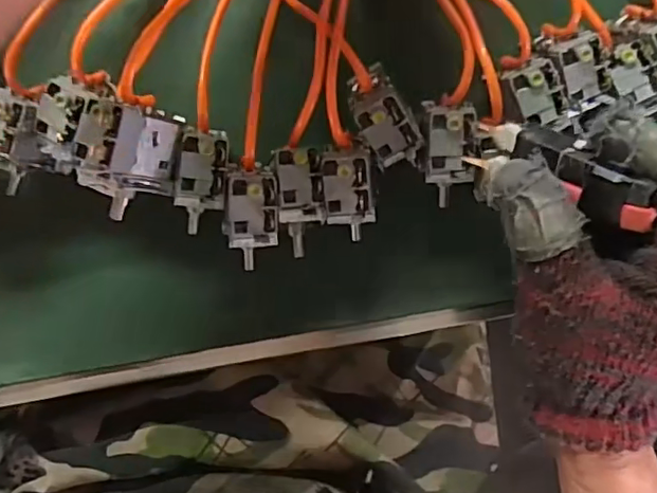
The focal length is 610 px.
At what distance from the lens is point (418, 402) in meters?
0.413

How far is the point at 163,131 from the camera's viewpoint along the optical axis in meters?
0.292

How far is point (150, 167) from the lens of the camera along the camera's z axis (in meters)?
0.291

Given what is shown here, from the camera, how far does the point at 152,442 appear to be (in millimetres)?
374

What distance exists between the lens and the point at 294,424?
368mm

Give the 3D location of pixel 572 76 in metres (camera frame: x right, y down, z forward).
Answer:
(0.122, -0.085, 0.302)

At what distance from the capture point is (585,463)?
0.914 ft

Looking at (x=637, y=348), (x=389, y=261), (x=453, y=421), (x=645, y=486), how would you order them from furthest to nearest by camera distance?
(x=453, y=421), (x=389, y=261), (x=645, y=486), (x=637, y=348)

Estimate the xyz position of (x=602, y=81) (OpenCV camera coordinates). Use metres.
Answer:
(0.139, -0.083, 0.307)

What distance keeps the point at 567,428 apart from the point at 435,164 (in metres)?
0.138

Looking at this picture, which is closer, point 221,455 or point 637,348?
point 637,348

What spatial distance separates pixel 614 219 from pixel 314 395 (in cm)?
22.1

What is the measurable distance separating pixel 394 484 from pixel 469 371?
10.4cm

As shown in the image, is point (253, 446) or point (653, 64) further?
point (253, 446)

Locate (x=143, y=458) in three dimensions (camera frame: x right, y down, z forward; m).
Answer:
(-0.115, 0.131, 0.375)

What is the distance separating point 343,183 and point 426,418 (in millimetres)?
195

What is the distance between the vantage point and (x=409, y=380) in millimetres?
417

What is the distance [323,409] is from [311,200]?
0.145 m

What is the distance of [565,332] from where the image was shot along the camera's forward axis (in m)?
0.254

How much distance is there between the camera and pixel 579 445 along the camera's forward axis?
0.891 ft

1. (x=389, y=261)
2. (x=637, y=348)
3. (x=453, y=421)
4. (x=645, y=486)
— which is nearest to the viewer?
(x=637, y=348)

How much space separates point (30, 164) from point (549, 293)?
0.265m

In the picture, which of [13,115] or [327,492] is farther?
[327,492]
